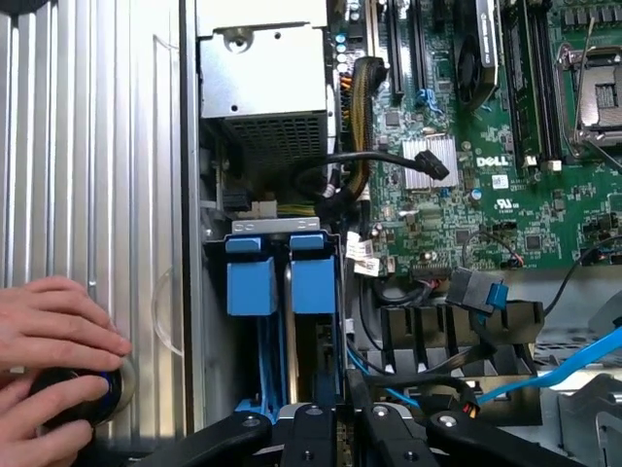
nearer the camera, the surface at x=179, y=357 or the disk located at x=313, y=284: disk located at x=313, y=284
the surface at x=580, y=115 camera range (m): 0.329
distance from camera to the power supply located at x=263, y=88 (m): 0.192
